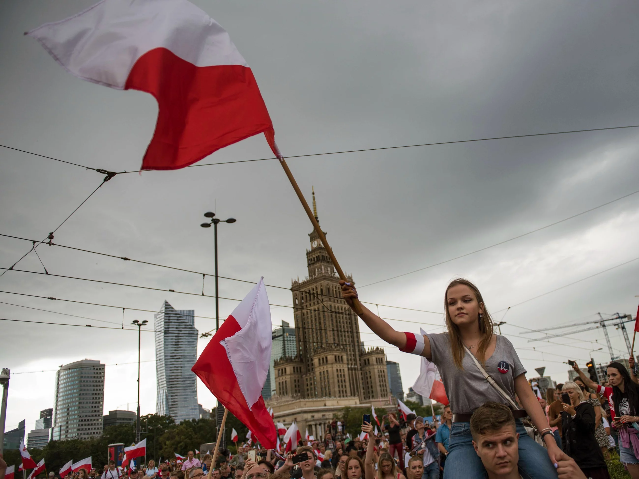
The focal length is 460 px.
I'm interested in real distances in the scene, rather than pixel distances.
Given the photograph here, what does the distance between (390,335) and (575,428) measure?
184 inches

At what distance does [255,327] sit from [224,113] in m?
3.82

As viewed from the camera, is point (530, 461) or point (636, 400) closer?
point (530, 461)

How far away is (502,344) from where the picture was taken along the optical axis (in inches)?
131

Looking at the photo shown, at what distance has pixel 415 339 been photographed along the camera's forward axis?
11.2 ft

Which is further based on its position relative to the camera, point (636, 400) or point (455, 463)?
point (636, 400)

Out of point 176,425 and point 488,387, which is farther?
point 176,425

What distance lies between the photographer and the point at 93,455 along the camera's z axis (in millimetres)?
55000

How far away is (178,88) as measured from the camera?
4.14 meters

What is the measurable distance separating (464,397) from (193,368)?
13.9 ft

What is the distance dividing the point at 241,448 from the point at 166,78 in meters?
23.0

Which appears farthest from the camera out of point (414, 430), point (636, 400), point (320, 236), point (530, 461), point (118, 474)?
point (118, 474)

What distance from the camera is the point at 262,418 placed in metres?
6.40

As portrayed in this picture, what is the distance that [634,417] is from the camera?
6.07 m

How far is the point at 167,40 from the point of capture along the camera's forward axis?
4070 millimetres

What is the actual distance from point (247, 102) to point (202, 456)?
18610 mm

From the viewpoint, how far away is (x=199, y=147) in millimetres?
3963

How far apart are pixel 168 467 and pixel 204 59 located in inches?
711

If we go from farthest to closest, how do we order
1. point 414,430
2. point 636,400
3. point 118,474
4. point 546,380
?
point 546,380, point 118,474, point 414,430, point 636,400

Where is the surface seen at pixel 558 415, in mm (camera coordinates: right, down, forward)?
(3918, 2887, 7535)

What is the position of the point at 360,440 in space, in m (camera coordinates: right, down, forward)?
(1.61, 7.95, 18.16)

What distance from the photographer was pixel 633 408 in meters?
6.29

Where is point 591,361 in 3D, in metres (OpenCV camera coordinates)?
(12.25, 5.49, 20.72)
